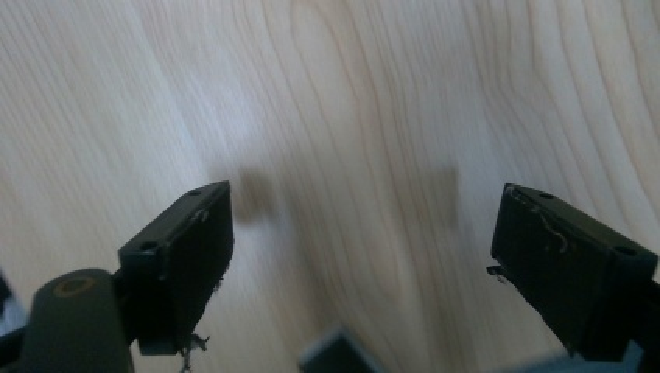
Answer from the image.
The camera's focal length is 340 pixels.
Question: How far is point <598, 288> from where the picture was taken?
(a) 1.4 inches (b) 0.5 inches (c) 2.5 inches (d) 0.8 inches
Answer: c

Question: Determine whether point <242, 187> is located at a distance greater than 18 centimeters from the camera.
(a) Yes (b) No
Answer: b

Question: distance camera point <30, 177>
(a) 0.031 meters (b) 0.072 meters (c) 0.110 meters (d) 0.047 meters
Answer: c

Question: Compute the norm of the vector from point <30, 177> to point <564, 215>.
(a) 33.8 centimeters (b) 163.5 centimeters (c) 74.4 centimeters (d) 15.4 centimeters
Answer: d

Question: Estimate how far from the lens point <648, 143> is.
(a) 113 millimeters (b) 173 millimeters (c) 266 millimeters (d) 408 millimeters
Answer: a

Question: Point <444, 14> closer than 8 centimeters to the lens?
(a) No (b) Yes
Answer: a

